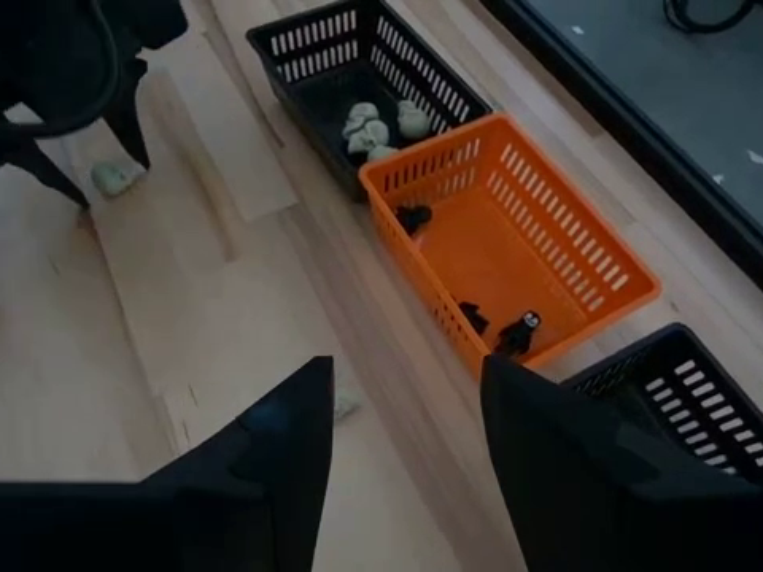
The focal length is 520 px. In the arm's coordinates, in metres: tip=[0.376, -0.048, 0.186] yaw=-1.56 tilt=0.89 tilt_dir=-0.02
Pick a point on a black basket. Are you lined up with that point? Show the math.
Black basket: pixel (342, 53)
Spot straight below the gripper: (364, 508)
Gap right in the picture ~ -0.016 m
Gap up in the picture ~ 0.345 m
Picture right, in the arm's axes = (cos(yaw), sin(yaw)) = (cos(-1.56), sin(-1.56)) = (0.011, -1.000)
Picture up, in the arm's axes = (-sin(yaw), cos(yaw)) = (1.000, 0.011)
Move = gap right * picture right + gap up * picture up = -0.016 * (0.011, -1.000) + 0.345 * (1.000, 0.011) = (0.345, 0.020) m
New position = tip + move = (0.376, -0.048) + (0.345, 0.020) = (0.721, -0.028) m
Distance to move = sqrt(0.345**2 + 0.020**2) = 0.346 m
Lined up (within 0.02 m)? 0.346 >= 0.02, so no
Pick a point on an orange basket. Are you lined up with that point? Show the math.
Orange basket: pixel (515, 251)
Spot straight below the gripper: (364, 508)
Gap right in the picture ~ 0.106 m
Gap up in the picture ~ 0.165 m
Picture right, in the arm's axes = (cos(yaw), sin(yaw)) = (cos(-1.56), sin(-1.56)) = (0.011, -1.000)
Picture up, in the arm's axes = (-sin(yaw), cos(yaw)) = (1.000, 0.011)
Move = gap right * picture right + gap up * picture up = 0.106 * (0.011, -1.000) + 0.165 * (1.000, 0.011) = (0.166, -0.104) m
New position = tip + move = (0.376, -0.048) + (0.166, -0.104) = (0.542, -0.152) m
Distance to move = sqrt(0.166**2 + (-0.104)**2) = 0.196 m
Lined up (within 0.02 m)? 0.196 >= 0.02, so no
